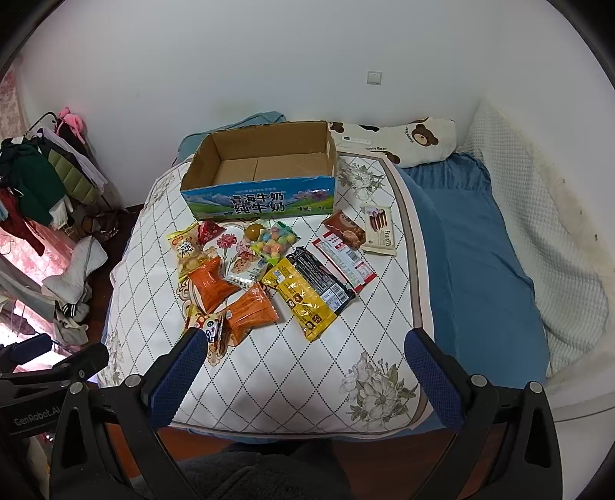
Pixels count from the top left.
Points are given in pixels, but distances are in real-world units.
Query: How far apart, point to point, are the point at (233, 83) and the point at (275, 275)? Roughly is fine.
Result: 119 cm
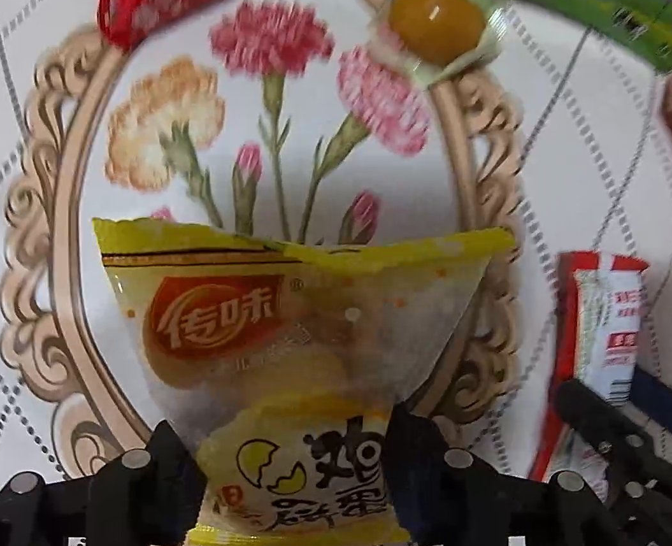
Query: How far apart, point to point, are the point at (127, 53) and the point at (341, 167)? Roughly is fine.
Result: 9 cm
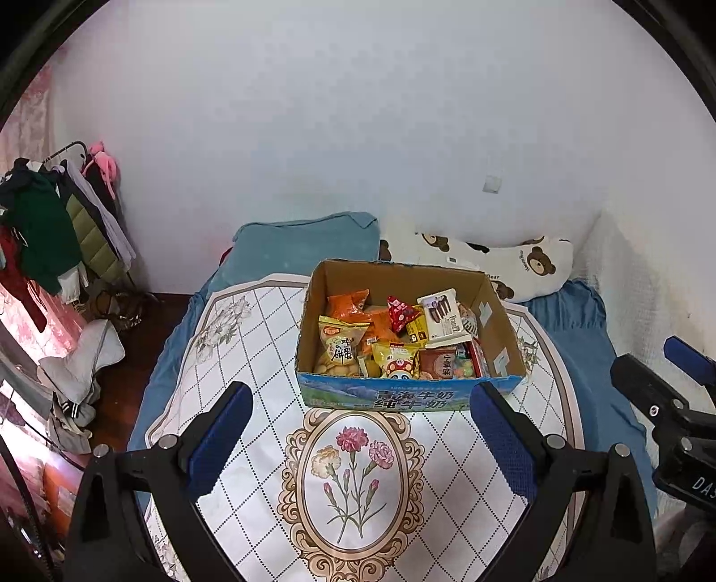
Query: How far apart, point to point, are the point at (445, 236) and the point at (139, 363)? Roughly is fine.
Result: 192 cm
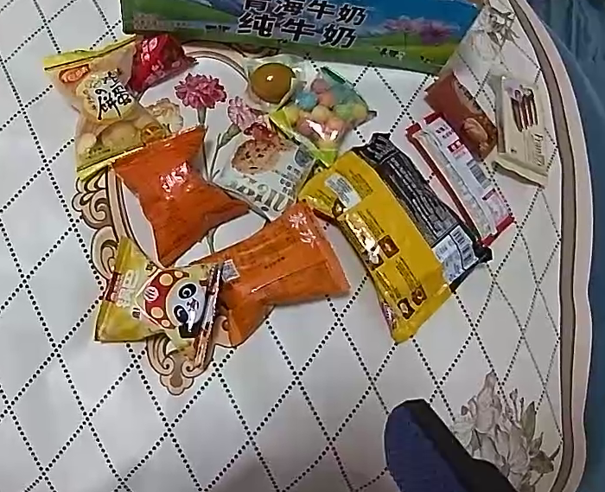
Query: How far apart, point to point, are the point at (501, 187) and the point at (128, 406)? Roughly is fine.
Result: 41 cm
